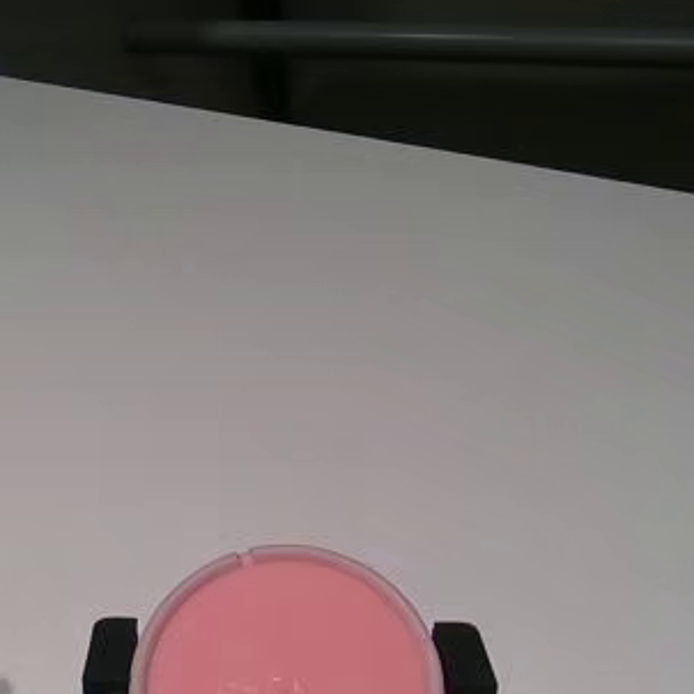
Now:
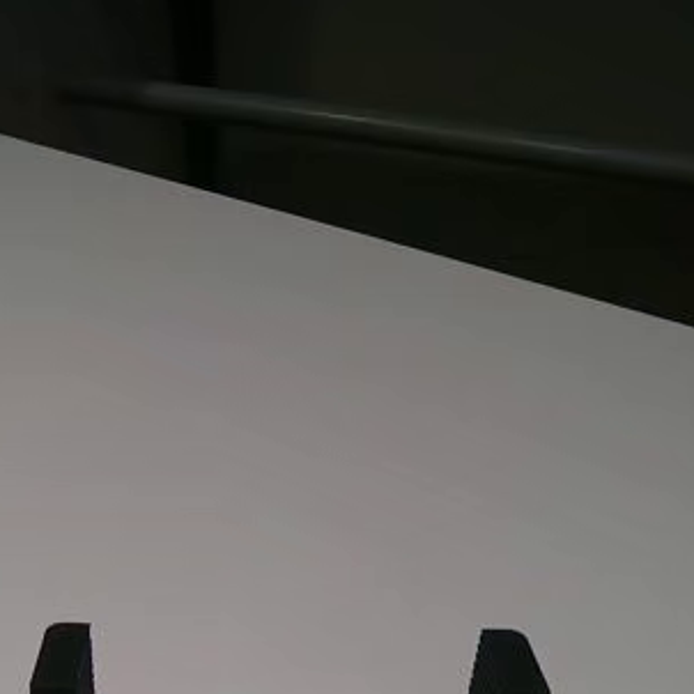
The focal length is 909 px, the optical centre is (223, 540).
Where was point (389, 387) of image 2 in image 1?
[469, 305]
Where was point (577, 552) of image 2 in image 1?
[681, 466]
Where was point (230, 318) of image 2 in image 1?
[299, 248]
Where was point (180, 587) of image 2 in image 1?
[254, 524]
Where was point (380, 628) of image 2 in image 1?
[465, 557]
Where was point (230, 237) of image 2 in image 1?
[297, 165]
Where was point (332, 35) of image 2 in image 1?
out of view
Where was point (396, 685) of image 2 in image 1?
[483, 615]
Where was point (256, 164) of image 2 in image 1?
[334, 99]
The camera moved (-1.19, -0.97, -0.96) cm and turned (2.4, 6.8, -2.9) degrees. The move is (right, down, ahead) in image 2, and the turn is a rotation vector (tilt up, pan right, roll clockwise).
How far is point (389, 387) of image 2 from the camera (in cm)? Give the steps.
In image 1: (469, 305)
Lens distortion: small
With the camera's turn undone = (469, 305) rotated by (-2.4, -6.8, 2.9) degrees = (365, 360)
Parallax in y = 360 - 387 = -27 px
Pixels from centre = 360 - 540 = -180 px
Depth = (focal length · move down - pixels from centre · move ahead) / parallax = (909 · (-0.97) - (-180) · (-0.96)) / (-27) = (-881.73 - 172.8) / (-27) = -1054.53 / (-27) = 39.1 cm
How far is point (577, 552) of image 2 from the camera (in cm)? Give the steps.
In image 1: (681, 466)
Lens distortion: small
With the camera's turn undone = (681, 466) rotated by (-2.4, -6.8, 2.9) degrees = (554, 526)
Parallax in y = 526 - 552 = -26 px
Pixels from centre = 526 - 540 = -14 px
Depth = (focal length · move down - pixels from centre · move ahead) / parallax = (909 · (-0.97) - (-14) · (-0.96)) / (-26) = (-881.73 - 13.44) / (-26) = -895.17 / (-26) = 34.4 cm
